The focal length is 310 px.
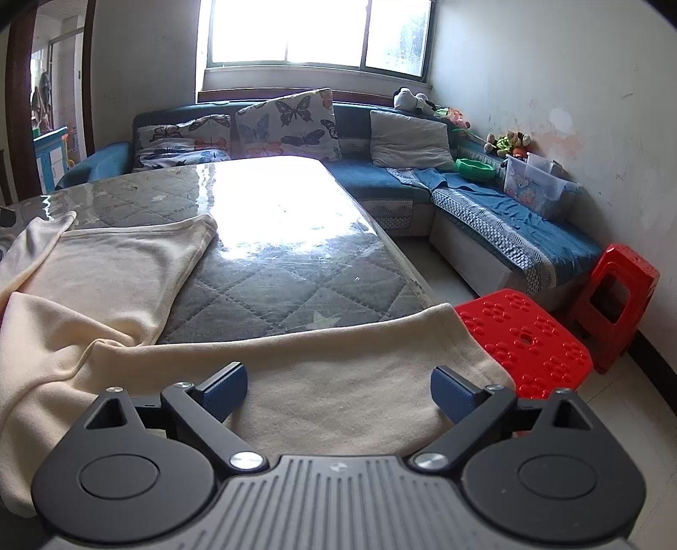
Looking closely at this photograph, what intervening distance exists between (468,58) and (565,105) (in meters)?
1.086

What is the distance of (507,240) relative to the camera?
1.147 m

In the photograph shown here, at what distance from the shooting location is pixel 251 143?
1.659m

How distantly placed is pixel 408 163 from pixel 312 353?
1.922 meters

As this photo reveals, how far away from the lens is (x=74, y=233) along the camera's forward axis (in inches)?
10.15

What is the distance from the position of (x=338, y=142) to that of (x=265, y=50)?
4.309 feet

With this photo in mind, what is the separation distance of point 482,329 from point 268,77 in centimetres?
257.1

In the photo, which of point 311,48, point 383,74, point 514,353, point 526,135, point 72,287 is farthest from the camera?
point 383,74

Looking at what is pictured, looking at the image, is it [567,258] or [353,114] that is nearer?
[567,258]

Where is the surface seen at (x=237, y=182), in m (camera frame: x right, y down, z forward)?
(-0.147, -0.161, 0.413)

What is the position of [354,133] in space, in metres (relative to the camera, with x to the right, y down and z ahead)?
(0.093, -1.075, 1.889)

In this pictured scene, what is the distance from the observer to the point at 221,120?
61.83 inches

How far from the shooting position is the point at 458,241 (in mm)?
1432

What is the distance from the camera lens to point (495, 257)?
120.7cm

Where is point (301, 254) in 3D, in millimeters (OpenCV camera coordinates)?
(-33, -34, 265)

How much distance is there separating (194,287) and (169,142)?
175.2cm

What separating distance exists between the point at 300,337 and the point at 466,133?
7.900ft

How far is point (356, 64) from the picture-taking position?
2289 millimetres

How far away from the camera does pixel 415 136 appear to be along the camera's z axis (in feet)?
6.160

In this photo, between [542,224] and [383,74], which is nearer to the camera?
[542,224]

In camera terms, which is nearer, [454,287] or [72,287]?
[72,287]

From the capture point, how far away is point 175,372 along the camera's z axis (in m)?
0.130

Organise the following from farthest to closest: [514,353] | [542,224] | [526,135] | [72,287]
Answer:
[526,135] → [542,224] → [514,353] → [72,287]
